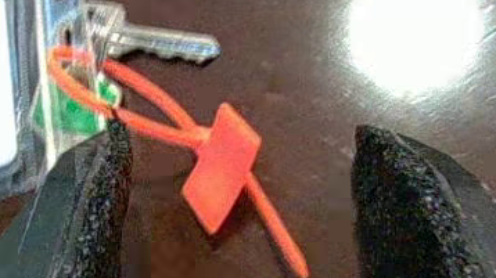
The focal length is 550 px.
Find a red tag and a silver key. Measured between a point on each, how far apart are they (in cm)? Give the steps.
Red tag: at (227, 155), depth ≈ 11.6 cm
Silver key: at (117, 38), depth ≈ 14.7 cm
Difference in the image plane ≈ 3.9 cm
Depth difference = 14.7 - 11.6 = 3.1 cm
Distance = √(difference in the image plane² + depth difference²) = √(3.9² + 3.1²) = 5.0 cm
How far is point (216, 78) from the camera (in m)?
0.137
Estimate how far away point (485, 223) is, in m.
0.074
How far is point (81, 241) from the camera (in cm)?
7.4
